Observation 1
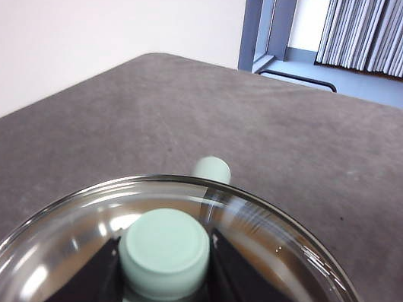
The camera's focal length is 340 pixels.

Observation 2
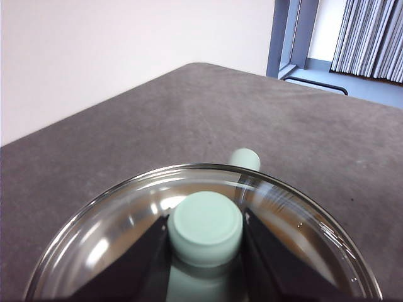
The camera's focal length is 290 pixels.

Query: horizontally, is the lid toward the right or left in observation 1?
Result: left
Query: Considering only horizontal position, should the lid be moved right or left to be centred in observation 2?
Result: right
